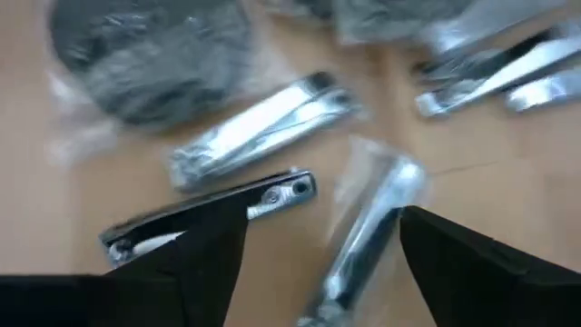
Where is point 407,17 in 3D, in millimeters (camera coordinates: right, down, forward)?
(46, -59, 117)

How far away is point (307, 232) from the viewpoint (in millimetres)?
109

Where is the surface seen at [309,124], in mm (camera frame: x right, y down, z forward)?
(7, -15, 112)

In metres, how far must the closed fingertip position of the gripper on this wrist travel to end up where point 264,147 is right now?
0.033

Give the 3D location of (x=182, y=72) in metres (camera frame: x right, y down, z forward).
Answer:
(-0.043, -0.036, 0.115)

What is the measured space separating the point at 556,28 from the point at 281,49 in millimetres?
109

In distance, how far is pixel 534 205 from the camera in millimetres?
106

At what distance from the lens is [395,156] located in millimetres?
111

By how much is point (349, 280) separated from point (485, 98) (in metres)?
0.087

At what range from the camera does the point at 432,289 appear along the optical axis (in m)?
0.084

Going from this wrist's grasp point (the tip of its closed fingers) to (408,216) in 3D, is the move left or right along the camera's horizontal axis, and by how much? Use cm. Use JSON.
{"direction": "right", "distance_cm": 2.8}

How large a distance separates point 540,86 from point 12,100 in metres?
0.211

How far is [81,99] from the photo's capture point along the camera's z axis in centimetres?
12.0

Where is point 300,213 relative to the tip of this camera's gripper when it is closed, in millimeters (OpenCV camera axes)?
(-7, 0, 1)

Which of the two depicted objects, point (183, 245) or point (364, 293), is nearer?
point (183, 245)

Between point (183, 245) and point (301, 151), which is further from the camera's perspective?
point (301, 151)

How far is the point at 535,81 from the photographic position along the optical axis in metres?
0.114

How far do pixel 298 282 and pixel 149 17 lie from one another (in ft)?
0.385

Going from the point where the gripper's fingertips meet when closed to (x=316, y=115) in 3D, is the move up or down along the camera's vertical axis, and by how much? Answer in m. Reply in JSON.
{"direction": "up", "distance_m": 0.037}

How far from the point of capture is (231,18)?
0.119 meters

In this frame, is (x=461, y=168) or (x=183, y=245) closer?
(x=183, y=245)

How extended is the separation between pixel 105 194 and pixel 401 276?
116mm

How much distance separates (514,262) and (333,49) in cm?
9.5

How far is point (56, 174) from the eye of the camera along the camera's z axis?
0.376 feet

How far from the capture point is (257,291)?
0.346 feet
